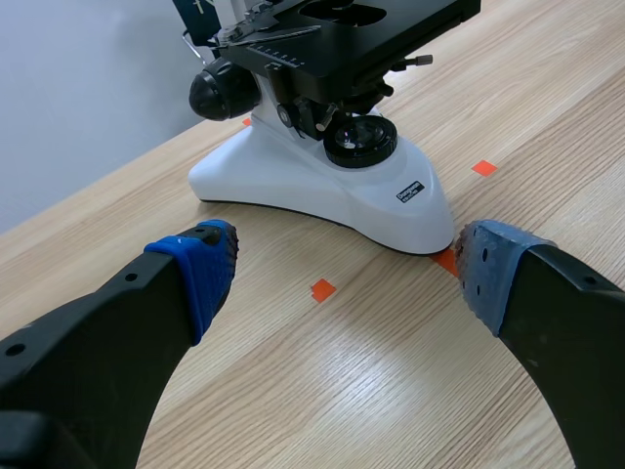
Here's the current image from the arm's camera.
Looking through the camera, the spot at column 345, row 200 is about 33.8 centimetres away.
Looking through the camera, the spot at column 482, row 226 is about 11.3 centimetres away.
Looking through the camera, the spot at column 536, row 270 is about 9.2 centimetres away.
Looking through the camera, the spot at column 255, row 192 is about 40.1 centimetres away.
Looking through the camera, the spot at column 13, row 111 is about 102.3 centimetres away.
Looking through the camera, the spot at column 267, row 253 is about 38.6 centimetres away.
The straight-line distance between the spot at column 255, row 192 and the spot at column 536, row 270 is 33.5 centimetres.
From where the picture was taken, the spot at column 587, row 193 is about 34.9 centimetres away.
